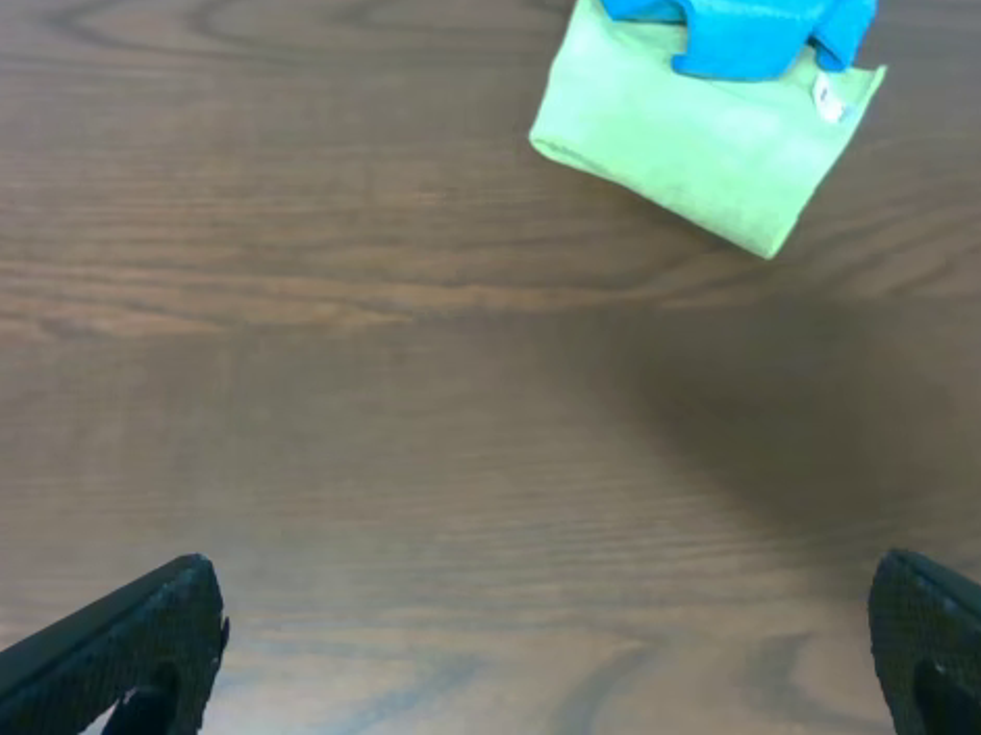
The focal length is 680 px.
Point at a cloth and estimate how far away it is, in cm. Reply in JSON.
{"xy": [723, 148], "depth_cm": 41.8}
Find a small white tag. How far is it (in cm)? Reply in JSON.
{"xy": [829, 107], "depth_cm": 44.6}
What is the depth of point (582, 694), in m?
0.310
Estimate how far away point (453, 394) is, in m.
0.366
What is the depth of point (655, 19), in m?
0.455
